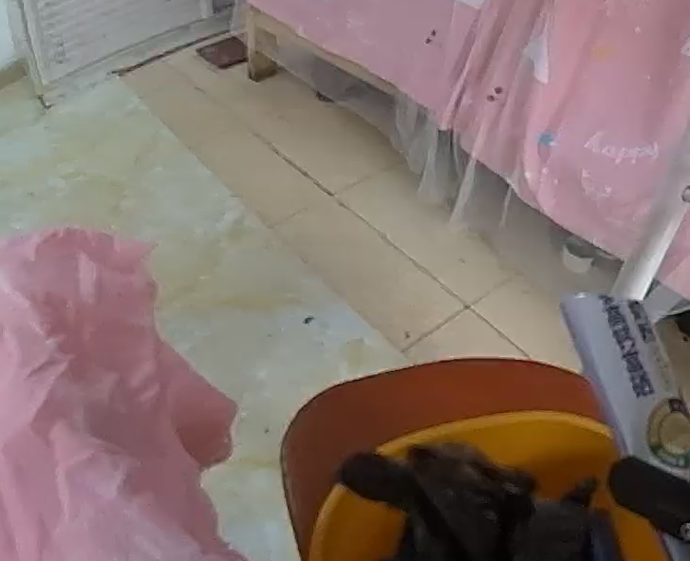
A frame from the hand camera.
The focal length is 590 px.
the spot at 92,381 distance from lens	0.238 m
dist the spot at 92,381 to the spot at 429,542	0.187 m
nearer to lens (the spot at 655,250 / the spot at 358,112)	the spot at 655,250
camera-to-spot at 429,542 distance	0.102 m
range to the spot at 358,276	1.326 m
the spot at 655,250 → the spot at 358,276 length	0.882 m
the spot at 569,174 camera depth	1.064 m
